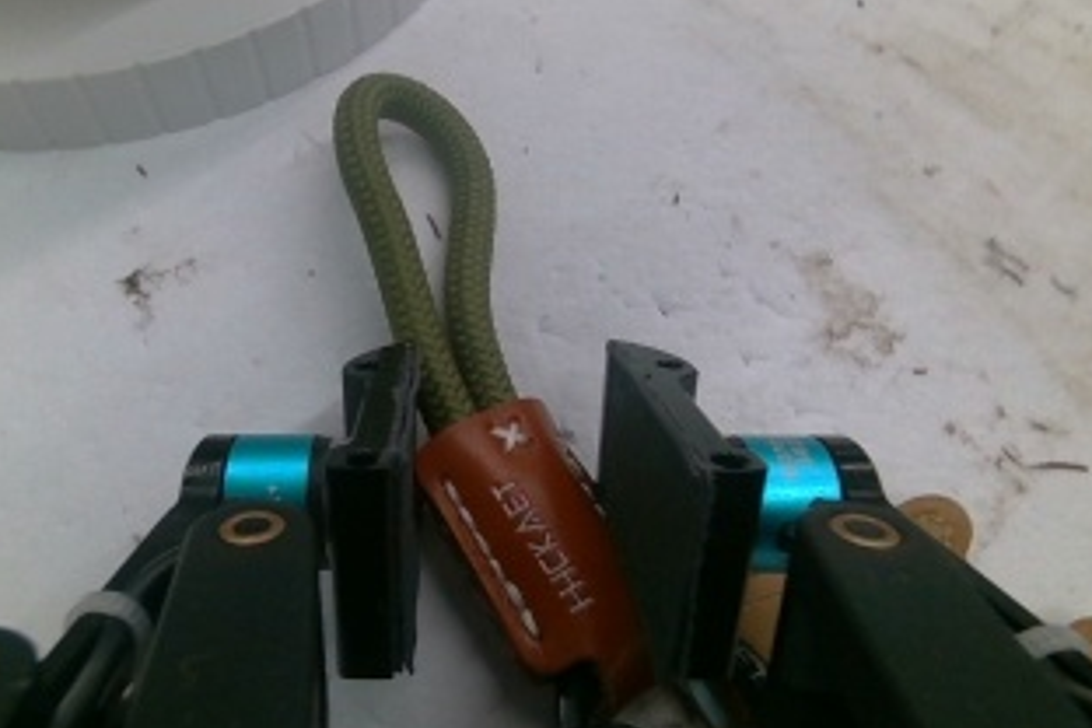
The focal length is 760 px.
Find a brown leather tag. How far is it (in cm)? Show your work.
Location: (502, 481)
Opposite edges: (469, 419), (629, 699)
Size in the image = √((629 − 469)² + (699 − 419)²) = 322 px
Real size ≈ 3.7 cm
Distance from the camera = focal length × real size ÷ size in the image = 760 × 3.7 ÷ 322 = 8.7 cm
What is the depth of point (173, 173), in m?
0.14
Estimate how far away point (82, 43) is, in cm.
13.3
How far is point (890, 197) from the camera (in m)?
0.13
